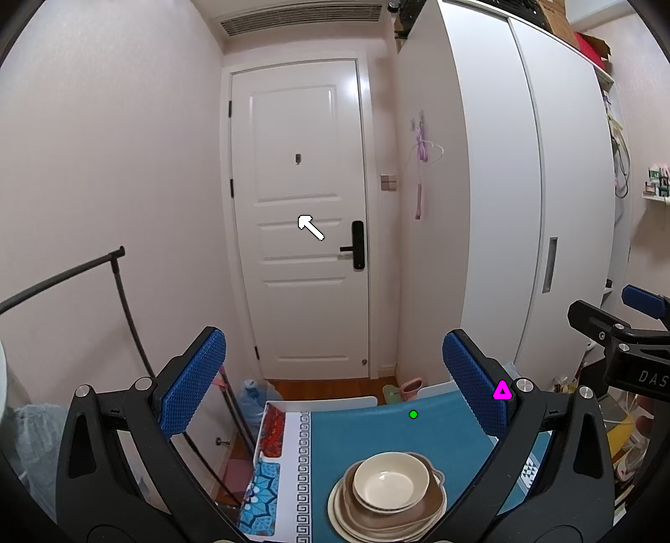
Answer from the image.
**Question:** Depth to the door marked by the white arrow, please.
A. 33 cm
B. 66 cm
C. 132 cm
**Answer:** C. 132 cm

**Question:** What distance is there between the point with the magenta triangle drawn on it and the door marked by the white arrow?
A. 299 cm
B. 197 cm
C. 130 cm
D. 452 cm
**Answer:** C. 130 cm

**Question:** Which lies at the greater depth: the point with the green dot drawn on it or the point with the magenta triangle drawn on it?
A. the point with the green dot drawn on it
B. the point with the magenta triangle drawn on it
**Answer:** A. the point with the green dot drawn on it

